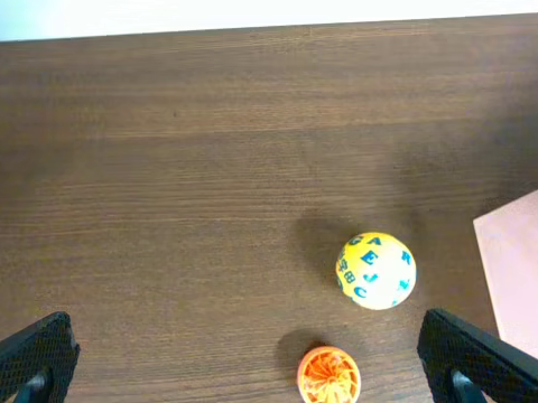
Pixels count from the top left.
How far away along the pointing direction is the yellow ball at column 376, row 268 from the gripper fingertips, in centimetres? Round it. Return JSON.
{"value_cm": 17}
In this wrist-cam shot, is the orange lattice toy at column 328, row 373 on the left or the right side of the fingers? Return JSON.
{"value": "right"}
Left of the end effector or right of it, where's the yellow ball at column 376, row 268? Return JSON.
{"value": "right"}
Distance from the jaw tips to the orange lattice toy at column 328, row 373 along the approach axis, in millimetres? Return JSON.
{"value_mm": 136}
